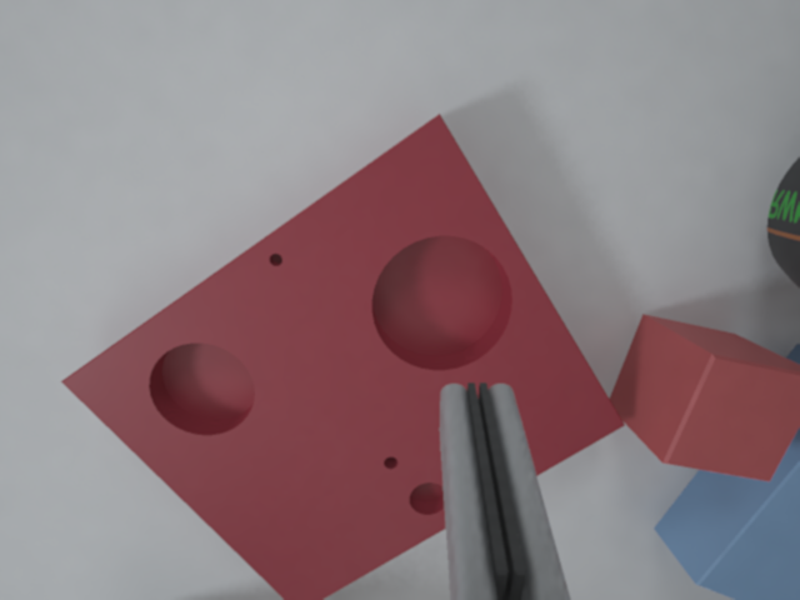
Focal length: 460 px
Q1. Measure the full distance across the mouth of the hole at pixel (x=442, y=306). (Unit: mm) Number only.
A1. 50

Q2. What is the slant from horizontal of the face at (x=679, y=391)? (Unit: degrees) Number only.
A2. 90

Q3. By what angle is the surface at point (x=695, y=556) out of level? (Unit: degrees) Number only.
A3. 90

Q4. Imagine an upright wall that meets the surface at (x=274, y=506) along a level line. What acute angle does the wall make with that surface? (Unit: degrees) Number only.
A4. 90

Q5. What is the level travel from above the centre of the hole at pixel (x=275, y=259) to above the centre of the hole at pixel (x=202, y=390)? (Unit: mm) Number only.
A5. 57

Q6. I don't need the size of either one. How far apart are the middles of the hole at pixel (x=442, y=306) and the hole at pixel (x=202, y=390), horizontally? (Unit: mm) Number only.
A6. 92

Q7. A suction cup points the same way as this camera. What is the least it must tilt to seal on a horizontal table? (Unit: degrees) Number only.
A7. 17

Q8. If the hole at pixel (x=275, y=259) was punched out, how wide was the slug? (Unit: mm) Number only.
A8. 4

